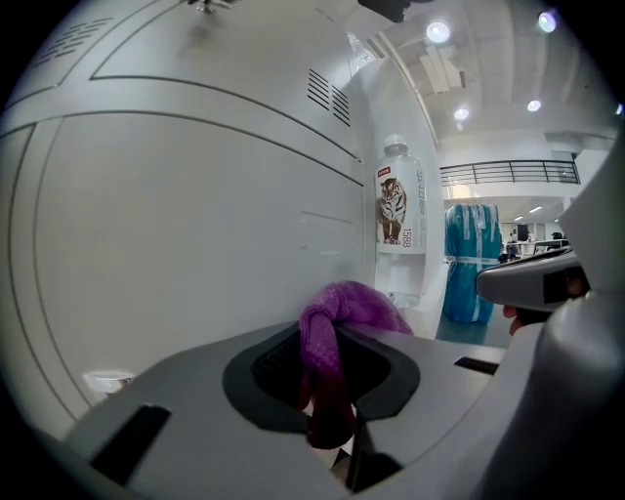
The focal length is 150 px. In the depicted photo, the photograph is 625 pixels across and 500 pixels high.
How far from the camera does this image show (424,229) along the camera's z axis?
138 mm

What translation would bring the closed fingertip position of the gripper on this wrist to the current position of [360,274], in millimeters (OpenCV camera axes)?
(44, -26, 48)

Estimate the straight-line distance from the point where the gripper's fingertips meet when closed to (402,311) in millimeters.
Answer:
105

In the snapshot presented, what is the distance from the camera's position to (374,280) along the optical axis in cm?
17.6

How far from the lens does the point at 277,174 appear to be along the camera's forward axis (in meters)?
0.090

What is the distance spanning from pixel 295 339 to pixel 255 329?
27mm

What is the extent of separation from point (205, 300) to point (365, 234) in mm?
157

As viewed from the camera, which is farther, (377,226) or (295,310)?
(377,226)

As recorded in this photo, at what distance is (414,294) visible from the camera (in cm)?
15.4

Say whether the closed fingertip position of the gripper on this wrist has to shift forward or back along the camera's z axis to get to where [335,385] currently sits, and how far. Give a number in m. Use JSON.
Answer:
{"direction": "back", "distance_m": 0.044}

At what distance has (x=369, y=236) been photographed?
16.7 cm

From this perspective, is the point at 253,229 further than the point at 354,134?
No

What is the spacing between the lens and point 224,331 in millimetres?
72

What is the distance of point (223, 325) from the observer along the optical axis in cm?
7.2

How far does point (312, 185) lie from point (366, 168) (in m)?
0.099

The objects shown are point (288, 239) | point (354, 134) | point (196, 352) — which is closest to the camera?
point (196, 352)

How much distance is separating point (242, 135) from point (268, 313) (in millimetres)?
115

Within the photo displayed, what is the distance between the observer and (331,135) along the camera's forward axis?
0.123m

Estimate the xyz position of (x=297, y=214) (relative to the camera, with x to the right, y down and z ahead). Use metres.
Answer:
(-0.012, -0.025, 0.102)

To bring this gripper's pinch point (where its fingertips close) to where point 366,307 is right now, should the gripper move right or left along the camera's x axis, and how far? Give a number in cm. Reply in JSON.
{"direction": "right", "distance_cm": 3.2}

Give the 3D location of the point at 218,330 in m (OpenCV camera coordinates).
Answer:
(-0.055, 0.046, 0.070)

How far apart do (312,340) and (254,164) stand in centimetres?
11.1

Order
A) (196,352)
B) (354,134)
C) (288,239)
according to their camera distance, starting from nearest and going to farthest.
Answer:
(196,352) < (288,239) < (354,134)

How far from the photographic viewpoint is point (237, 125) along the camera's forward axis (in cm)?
6.9

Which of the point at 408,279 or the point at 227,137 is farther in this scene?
the point at 408,279

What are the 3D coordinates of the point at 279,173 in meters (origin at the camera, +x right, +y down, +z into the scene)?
(-0.023, -0.051, 0.091)

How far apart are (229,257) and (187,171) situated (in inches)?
2.00
